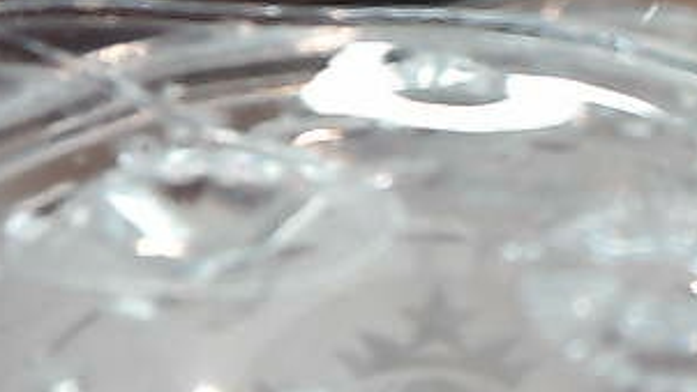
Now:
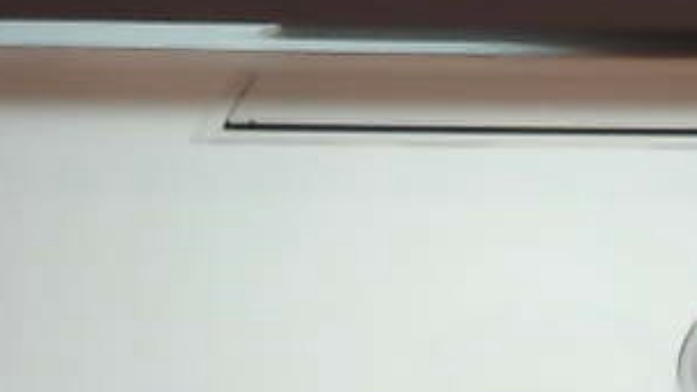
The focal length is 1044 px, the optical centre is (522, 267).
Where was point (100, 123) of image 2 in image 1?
out of view
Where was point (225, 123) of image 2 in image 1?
out of view
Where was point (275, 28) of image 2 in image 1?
out of view
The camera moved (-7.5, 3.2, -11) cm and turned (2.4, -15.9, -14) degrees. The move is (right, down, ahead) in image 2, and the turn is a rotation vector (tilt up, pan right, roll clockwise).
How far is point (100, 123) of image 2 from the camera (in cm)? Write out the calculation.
Match in image 1: out of view, so can't triangulate
Estimated depth ≈ 60.2 cm
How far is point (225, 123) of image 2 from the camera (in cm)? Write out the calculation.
Match in image 1: out of view, so can't triangulate
Estimated depth ≈ 60.5 cm
